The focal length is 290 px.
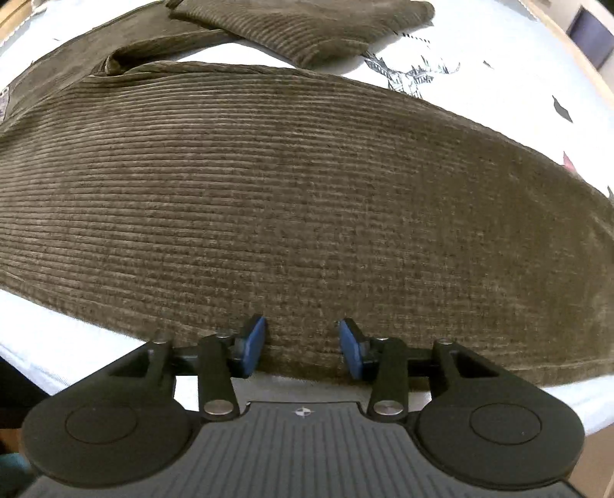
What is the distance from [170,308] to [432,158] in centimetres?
20.3

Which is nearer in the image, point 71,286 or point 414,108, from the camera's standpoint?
point 71,286

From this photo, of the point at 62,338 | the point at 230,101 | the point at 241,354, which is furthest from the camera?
the point at 230,101

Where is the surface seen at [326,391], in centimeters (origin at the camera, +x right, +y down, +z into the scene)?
(1.3, 7.3, 14.5)

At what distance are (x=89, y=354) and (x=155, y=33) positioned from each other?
37.2cm

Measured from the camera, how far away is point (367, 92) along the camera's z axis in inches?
8.03

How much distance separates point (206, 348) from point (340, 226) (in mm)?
109

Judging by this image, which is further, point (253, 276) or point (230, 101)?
point (230, 101)

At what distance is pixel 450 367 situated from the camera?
7.2cm

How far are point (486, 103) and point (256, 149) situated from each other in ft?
0.884

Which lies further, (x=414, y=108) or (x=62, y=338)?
(x=414, y=108)

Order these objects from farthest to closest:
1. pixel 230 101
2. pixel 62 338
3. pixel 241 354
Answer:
1. pixel 230 101
2. pixel 62 338
3. pixel 241 354

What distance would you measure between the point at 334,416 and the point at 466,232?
165mm

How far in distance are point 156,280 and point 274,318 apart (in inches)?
2.88

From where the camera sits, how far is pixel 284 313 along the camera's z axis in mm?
152

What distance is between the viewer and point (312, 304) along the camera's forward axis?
0.507ft

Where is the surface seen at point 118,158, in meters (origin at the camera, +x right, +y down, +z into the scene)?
(-0.141, -0.077, 0.175)

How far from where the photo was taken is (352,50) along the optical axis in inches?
8.68

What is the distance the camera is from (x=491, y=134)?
0.671ft

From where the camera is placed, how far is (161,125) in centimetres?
18.5

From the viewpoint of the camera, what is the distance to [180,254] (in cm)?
15.8

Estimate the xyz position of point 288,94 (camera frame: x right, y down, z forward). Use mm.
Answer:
(-12, -128, 198)

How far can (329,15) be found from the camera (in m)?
0.209
